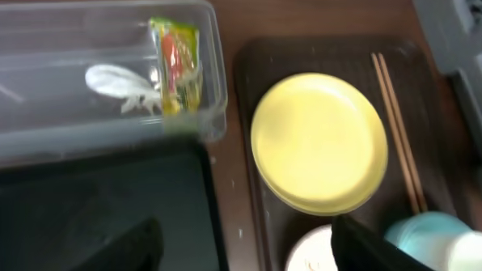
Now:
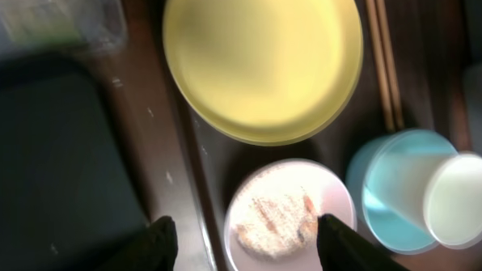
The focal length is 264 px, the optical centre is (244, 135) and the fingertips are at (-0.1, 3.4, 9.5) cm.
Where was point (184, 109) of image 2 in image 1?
[256, 181]
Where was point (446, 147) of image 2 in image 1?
[462, 227]
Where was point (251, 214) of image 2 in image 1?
out of view
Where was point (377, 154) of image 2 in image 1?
[404, 231]
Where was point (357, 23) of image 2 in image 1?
[381, 128]
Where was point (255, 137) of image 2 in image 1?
[306, 207]
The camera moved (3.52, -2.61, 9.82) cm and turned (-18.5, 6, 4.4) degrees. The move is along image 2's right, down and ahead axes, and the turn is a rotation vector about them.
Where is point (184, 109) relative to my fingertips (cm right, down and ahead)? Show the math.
Same point in image 1: (256, 181)
Lens distortion: small
Corrected for the turn = (256, 181) rotated by (18.5, -6, -4.4) degrees = (228, 95)
Parallax in x = 228 - 184 = 44 px
Pixels from centre = 228 - 244 = -16 px
Depth = (focal length * move right - pixels from centre * move ahead) / parallax = (264 * 3.52 - (-16) * 9.82) / 44 = (929.28 - (-157.12)) / 44 = 1086.4 / 44 = 24.7 cm
Right of the camera = (x - centre x) * depth / focal length = (184 - 244) * 24.7 / 264 = -5.6 cm
Down from the camera = (y - centre y) * depth / focal length = (109 - 135) * 24.7 / 264 = -2.4 cm
From the fingertips = (right, down, depth) - fingertips = (-5.6, -2.4, 24.7) - (-0.1, 3.4, 9.5) = (-5.5, -5.8, 15.2) cm
Between the fingers? no
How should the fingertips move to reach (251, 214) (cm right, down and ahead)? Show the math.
Same point in image 1: out of view, so can't triangulate
Depth ~ 24.9 cm
Right of the camera = (x - centre x) * depth / focal length = (251 - 244) * 24.9 / 264 = 0.7 cm
Down from the camera = (y - centre y) * depth / focal length = (214 - 135) * 24.9 / 264 = 7.5 cm
From the fingertips = (right, down, depth) - fingertips = (0.7, 7.5, 24.9) - (-0.1, 3.4, 9.5) = (0.8, 4.1, 15.4) cm
Between the fingers? no
